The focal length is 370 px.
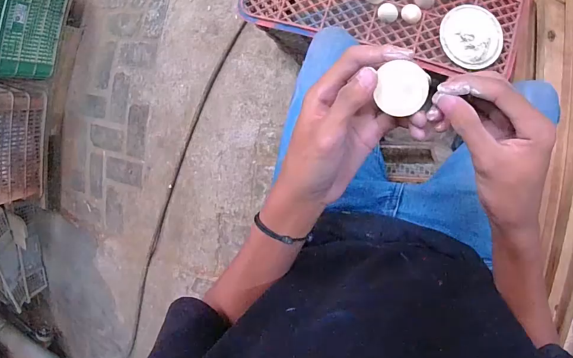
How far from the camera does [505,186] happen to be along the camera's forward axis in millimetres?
208

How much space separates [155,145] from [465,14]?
1023 millimetres

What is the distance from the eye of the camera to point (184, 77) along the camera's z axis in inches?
44.50

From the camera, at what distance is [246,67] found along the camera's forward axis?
1.058 metres

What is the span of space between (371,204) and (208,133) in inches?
29.96

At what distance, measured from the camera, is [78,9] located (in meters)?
1.207

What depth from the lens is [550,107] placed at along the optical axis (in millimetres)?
446

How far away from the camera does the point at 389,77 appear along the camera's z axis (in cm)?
23.2

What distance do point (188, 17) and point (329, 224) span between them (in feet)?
3.094

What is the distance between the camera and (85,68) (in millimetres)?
1248

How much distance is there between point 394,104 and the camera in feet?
0.780

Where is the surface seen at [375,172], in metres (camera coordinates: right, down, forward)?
(0.127, -0.009, 0.516)

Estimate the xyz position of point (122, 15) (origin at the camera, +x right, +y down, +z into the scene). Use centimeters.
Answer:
(-63.7, -56.7, 115.9)

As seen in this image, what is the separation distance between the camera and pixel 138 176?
4.111 ft

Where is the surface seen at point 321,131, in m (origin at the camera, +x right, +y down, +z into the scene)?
(0.023, -0.032, 0.244)

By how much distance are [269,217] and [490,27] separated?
0.575m
